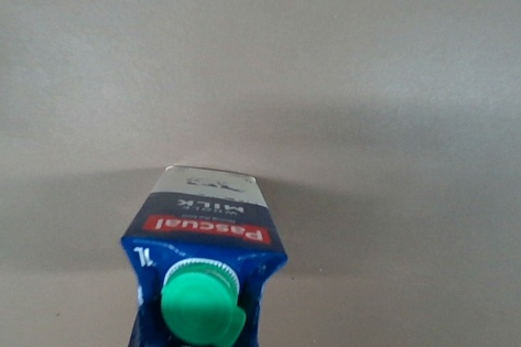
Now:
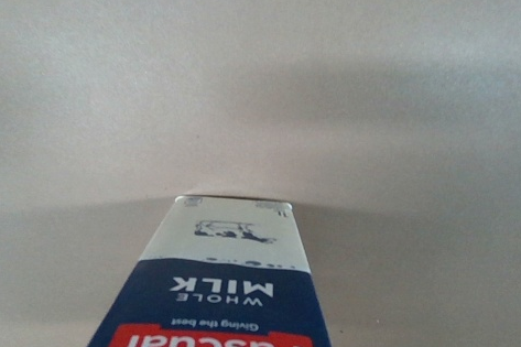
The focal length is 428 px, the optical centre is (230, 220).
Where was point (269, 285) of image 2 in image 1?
[240, 208]
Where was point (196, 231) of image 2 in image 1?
[188, 182]
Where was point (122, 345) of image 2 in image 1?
[154, 221]
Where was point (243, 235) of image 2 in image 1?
[222, 186]
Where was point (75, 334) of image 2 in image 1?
[78, 280]
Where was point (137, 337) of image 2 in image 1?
[162, 219]
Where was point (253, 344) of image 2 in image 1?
[233, 227]
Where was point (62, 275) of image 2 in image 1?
[69, 230]
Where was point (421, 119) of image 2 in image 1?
[351, 113]
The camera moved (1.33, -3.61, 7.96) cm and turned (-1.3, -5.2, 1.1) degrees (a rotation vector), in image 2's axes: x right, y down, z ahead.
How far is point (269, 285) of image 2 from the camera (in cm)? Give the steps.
Same point in image 1: (240, 208)
Lens distortion: small
Corrected for the turn = (240, 208) rotated by (1.3, 5.2, -1.1) degrees = (279, 198)
Parallax in y = 198 − 285 = -87 px
Pixels from centre = 198 − 220 = -22 px
Depth = (focal length × move down − pixels from centre × move ahead) / parallax = (428 × (-3.61) − (-22) × 7.96) / (-87) = (-1545.08 − (-175.12)) / (-87) = -1369.96 / (-87) = 15.7 cm
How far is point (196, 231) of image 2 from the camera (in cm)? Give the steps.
Same point in image 1: (188, 182)
Lens distortion: small
Corrected for the turn = (188, 182) rotated by (1.3, 5.2, -1.1) degrees = (226, 173)
Parallax in y = 173 − 231 = -58 px
Pixels from centre = 173 − 220 = -47 px
Depth = (focal length × move down − pixels from centre × move ahead) / parallax = (428 × (-3.61) − (-47) × 7.96) / (-58) = (-1545.08 − (-374.12)) / (-58) = -1170.96 / (-58) = 20.2 cm
